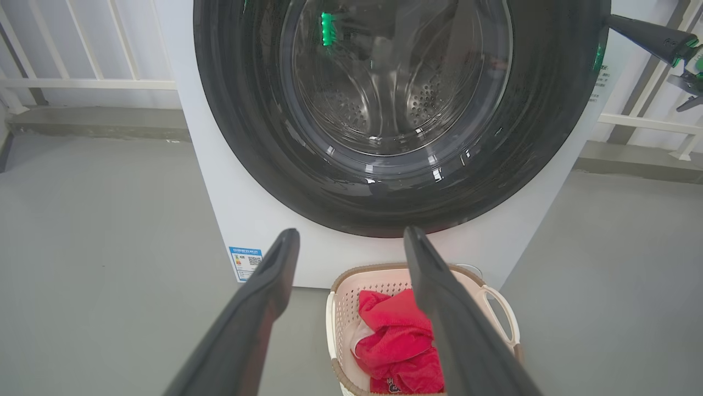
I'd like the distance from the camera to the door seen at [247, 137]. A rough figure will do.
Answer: 0.36 meters
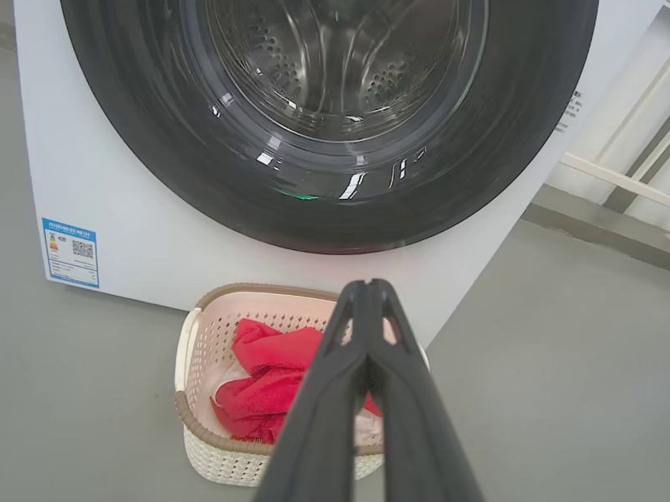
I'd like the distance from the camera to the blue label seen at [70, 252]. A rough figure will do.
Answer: 0.56 meters
